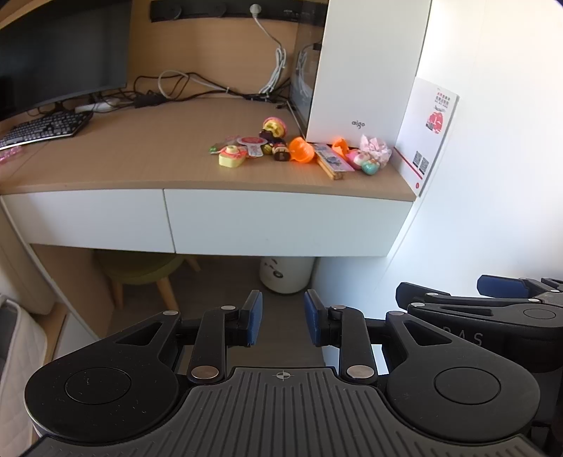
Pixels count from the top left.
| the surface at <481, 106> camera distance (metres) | 0.283 |
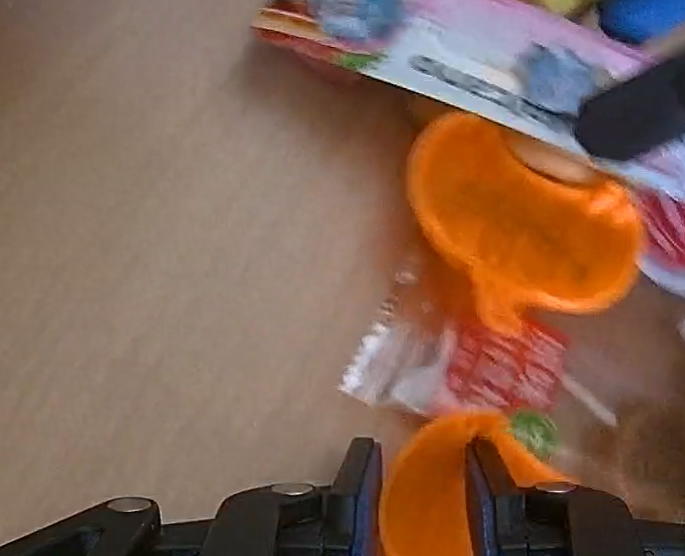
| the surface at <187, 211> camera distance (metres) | 0.200 |
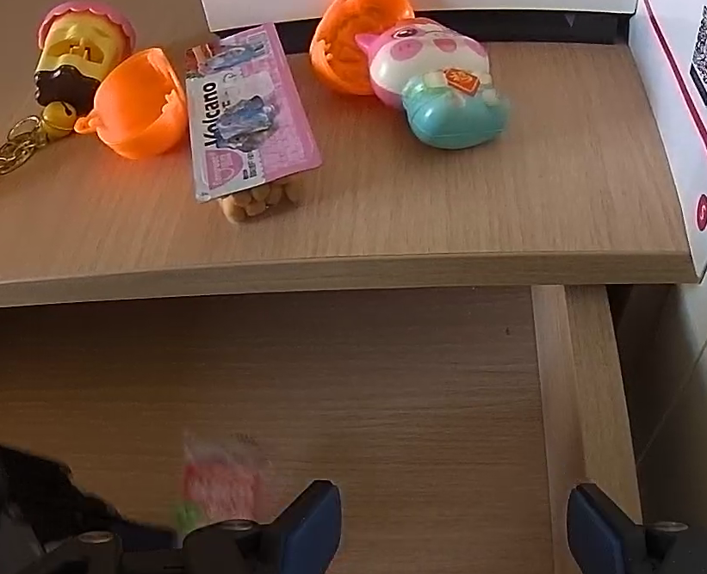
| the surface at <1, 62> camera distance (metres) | 0.369 |
